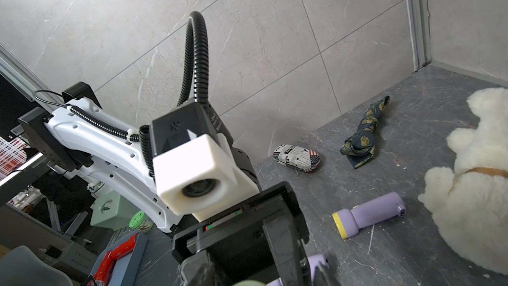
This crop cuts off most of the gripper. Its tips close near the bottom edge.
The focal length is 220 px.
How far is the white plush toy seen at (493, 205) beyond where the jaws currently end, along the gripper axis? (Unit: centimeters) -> 13.4
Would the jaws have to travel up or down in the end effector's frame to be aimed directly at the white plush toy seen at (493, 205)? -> down
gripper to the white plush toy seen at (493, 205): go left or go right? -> right
